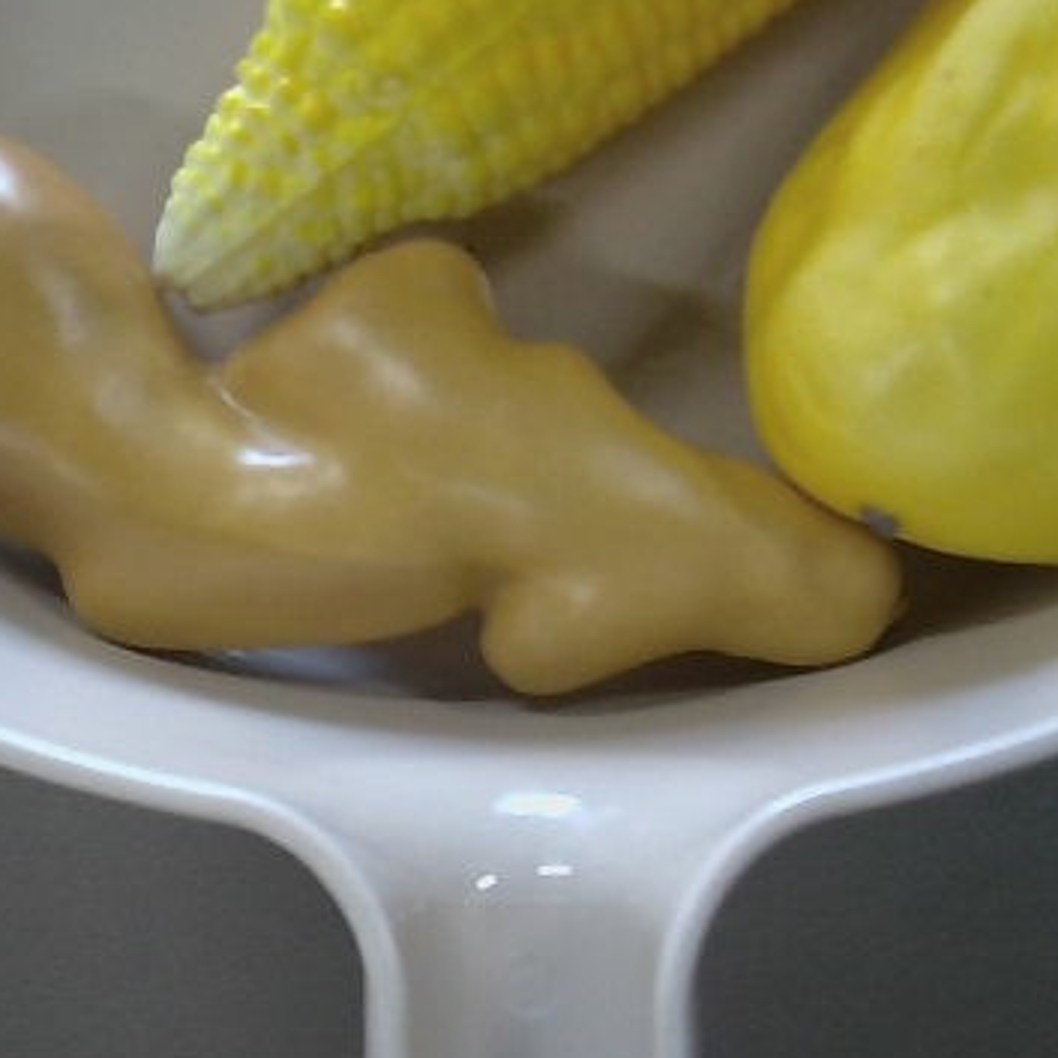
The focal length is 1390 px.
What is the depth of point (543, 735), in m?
0.15
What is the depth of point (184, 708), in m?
0.15
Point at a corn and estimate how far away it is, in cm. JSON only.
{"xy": [397, 100], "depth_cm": 15.6}
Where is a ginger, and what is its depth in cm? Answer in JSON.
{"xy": [391, 469], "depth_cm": 15.4}
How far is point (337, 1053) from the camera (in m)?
0.25
